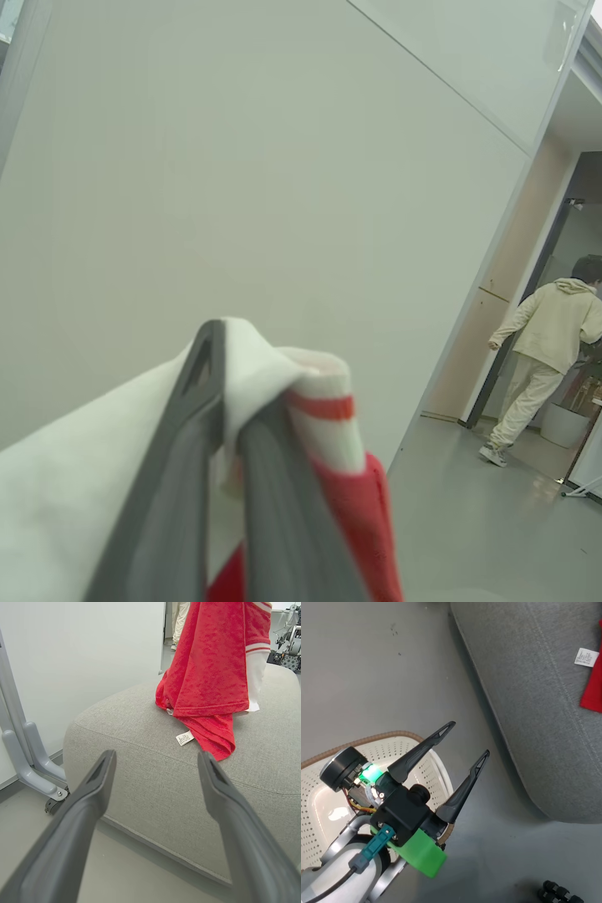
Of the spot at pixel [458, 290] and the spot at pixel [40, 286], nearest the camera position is the spot at pixel [40, 286].
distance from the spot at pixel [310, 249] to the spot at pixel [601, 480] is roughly 353.1 cm
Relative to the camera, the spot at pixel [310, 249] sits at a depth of 80.8 cm.
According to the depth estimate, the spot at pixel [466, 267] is 111.3 cm from the camera.
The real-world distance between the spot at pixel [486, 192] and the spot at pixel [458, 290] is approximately 24.0 cm.
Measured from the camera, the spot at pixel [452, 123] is 94.6 cm away.
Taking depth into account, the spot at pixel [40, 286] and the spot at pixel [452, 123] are 87.9 cm apart.
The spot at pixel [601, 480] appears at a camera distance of 331.4 cm.
